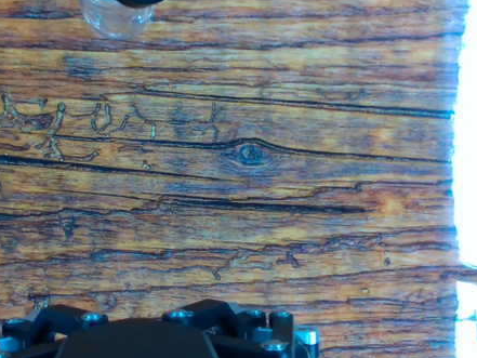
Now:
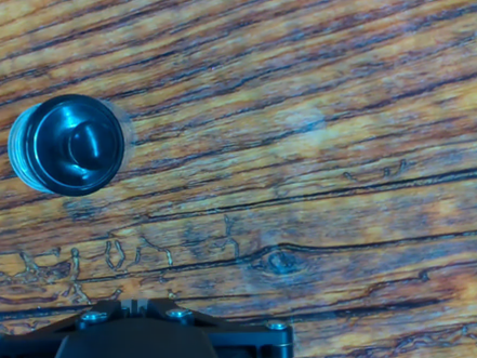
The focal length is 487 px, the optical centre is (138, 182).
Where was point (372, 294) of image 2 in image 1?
[316, 196]
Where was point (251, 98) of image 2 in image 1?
[260, 8]
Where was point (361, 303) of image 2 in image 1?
[306, 202]
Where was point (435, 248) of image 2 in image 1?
[371, 165]
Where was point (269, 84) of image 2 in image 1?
[277, 1]
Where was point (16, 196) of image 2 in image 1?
[16, 37]
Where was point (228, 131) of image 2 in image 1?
[235, 30]
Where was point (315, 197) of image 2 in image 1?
[290, 103]
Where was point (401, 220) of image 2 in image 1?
[351, 137]
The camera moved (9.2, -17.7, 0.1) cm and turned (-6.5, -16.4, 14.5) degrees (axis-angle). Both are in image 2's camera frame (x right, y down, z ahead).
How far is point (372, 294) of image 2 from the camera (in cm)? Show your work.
Match in image 1: (316, 196)
Lens distortion: small
Without the rotation = (316, 196) rotated by (6.5, 16.4, -14.5) degrees = (489, 66)
Disparity in y = 66 - 294 = -228 px
Pixels from centre = 66 - 182 = -116 px
Depth = (focal length * move down - pixels from centre * move ahead) / disparity = (487 * (-17.7) - (-116) * 0.1) / (-228) = (-8619.9 - (-11.6)) / (-228) = -8608.3 / (-228) = 37.8 cm
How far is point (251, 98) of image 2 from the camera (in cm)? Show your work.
Match in image 1: (260, 8)
Lens distortion: small
Without the rotation = (260, 8) rotated by (6.5, 16.4, -14.5) degrees = (368, -131)
Disparity in y = -131 - 98 = -229 px
Pixels from centre = -131 - 182 = -313 px
Depth = (focal length * move down - pixels from centre * move ahead) / disparity = (487 * (-17.7) - (-313) * 0.1) / (-229) = (-8619.9 - (-31.3)) / (-229) = -8588.6 / (-229) = 37.5 cm
